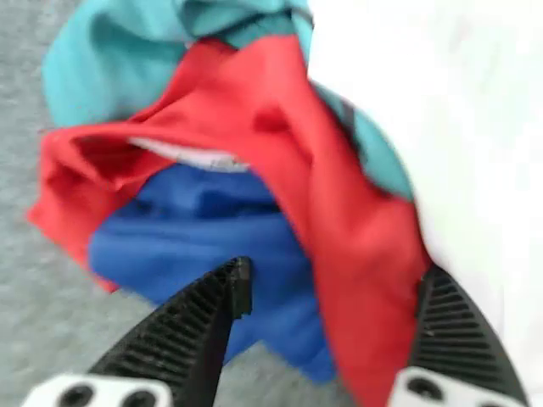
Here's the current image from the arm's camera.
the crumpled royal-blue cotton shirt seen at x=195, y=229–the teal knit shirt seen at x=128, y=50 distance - 0.067 m
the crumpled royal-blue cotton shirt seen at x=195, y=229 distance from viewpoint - 0.137 m
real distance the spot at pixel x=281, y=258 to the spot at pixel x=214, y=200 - 0.033 m
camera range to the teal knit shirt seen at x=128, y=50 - 0.137 m
